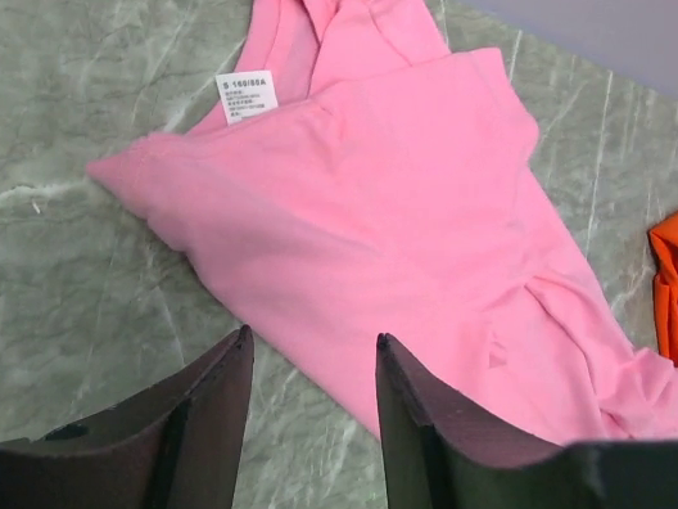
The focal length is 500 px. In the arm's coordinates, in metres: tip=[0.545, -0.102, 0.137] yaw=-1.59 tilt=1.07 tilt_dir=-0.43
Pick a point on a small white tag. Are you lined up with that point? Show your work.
Small white tag: at (248, 93)
Where the gripper would land if lowered straight down: (179, 328)
Offset right in the picture: about 0.030 m
Offset up in the picture: about 0.123 m
Picture right, in the arm's axes = (cos(yaw), sin(yaw)) = (cos(-1.59), sin(-1.59)) = (-0.019, -1.000)
Picture up, in the arm's axes = (-sin(yaw), cos(yaw)) = (1.000, -0.019)
Move = offset right * picture right + offset up * picture up = 0.030 * (-0.019, -1.000) + 0.123 * (1.000, -0.019) = (0.122, -0.032) m
Goal = tip + move = (0.545, -0.102) + (0.122, -0.032) = (0.667, -0.134) m
Distance to move = sqrt(0.122^2 + (-0.032)^2) = 0.126 m
Lined up (within 0.02 m)? 0.126 >= 0.02, so no
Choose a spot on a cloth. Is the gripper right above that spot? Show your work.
Cloth: at (374, 206)
Where the gripper would land if lowered straight down: (179, 328)
Offset right in the picture: about 0.118 m
Offset up in the picture: about 0.074 m
Picture right, in the arm's axes = (cos(yaw), sin(yaw)) = (cos(-1.59), sin(-1.59)) = (-0.019, -1.000)
Picture up, in the arm's axes = (-sin(yaw), cos(yaw)) = (1.000, -0.019)
Move = offset right * picture right + offset up * picture up = 0.118 * (-0.019, -1.000) + 0.074 * (1.000, -0.019) = (0.072, -0.119) m
Goal = tip + move = (0.545, -0.102) + (0.072, -0.119) = (0.617, -0.221) m
Distance to move = sqrt(0.072^2 + (-0.119)^2) = 0.139 m
Lined up (within 0.02 m)? 0.139 >= 0.02, so no
